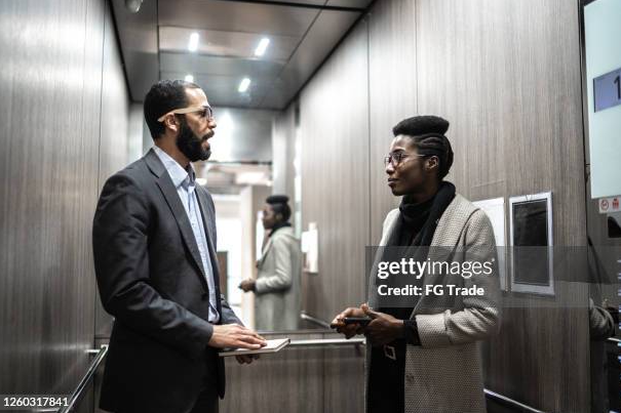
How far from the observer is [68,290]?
2.19 m

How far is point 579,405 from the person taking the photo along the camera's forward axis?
1.74 meters

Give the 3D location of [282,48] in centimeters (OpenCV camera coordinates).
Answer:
(-16, -91, 334)

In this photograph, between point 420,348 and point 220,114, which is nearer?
point 420,348

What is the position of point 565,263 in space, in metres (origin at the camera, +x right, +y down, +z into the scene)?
(0.80, 0.18, 1.82)

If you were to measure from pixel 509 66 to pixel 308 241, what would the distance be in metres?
1.74

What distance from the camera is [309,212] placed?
352 cm

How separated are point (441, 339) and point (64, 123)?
58.6 inches

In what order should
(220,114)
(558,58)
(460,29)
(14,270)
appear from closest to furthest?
(14,270) < (558,58) < (460,29) < (220,114)

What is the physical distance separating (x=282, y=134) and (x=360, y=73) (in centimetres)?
60

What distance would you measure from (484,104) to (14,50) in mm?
1639

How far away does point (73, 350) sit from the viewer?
2308 millimetres

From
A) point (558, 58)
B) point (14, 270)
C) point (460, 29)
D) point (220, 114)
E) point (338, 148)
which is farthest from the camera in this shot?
point (338, 148)

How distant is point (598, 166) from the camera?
1644 mm

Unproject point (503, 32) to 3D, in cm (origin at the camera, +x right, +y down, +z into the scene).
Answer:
(72, -65, 217)

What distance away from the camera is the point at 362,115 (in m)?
3.45

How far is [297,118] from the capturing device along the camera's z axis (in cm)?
344

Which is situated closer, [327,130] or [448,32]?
[448,32]

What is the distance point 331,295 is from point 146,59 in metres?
1.70

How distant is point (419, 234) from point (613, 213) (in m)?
0.65

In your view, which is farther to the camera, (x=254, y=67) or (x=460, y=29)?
(x=254, y=67)

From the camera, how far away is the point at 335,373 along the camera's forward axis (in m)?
3.10

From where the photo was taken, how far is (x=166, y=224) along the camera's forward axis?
1.76 m
